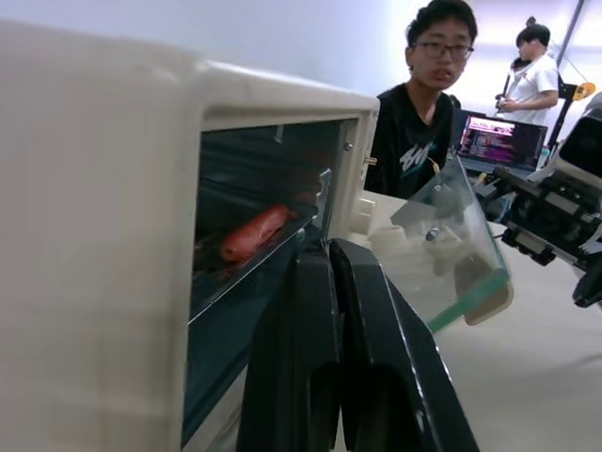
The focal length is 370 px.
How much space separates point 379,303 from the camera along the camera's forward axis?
6.6 cm

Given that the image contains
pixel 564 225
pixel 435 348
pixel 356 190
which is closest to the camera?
pixel 435 348

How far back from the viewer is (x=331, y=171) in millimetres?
341

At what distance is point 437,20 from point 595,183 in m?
0.875

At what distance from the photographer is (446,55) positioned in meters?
0.952

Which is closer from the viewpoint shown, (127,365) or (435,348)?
(435,348)

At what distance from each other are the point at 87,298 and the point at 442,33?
1073mm

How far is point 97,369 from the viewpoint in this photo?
0.333 ft

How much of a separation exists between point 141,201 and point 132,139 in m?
0.014

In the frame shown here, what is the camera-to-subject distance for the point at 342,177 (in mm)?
341

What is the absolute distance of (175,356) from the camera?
0.318ft

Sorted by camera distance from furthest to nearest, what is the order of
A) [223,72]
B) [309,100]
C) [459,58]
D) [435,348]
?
[459,58]
[309,100]
[223,72]
[435,348]

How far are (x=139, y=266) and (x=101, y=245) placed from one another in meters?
0.011

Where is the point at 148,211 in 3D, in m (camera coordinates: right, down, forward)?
(-0.036, -0.004, 0.087)

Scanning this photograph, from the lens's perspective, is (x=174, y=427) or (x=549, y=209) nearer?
(x=174, y=427)

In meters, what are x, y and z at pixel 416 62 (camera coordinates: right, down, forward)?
(0.311, -0.444, 0.990)

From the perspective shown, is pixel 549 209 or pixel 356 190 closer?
pixel 549 209

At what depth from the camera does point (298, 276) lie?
0.242ft

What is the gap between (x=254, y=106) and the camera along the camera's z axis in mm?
109

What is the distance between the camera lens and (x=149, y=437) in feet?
0.356

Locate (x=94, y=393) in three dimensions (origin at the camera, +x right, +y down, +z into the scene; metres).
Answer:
(-0.059, 0.048, 0.105)

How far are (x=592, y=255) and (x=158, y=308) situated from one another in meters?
0.263
